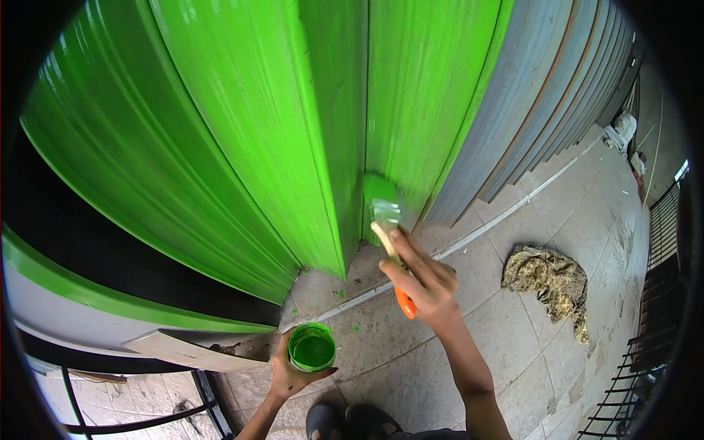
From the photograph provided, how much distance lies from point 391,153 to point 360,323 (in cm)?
42.4

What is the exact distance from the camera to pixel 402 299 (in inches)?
8.84

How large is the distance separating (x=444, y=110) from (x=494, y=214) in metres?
0.57

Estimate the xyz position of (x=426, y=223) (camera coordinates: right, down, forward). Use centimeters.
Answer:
(21.5, -1.3, 60.7)

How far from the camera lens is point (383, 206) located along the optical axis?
0.29 meters

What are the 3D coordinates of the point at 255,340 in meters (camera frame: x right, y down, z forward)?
(-0.251, 0.299, 0.510)

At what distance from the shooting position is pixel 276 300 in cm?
45.0

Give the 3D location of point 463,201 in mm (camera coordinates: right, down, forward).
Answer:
(268, -62, 481)

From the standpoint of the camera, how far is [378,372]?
0.48 m

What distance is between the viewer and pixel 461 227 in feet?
2.00

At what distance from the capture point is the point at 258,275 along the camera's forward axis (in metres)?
0.34

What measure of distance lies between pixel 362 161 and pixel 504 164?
392 millimetres

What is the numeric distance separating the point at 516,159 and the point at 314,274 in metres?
0.58

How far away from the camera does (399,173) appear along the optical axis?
0.995 ft

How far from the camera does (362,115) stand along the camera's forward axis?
0.23m

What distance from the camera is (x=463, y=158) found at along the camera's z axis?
358 mm
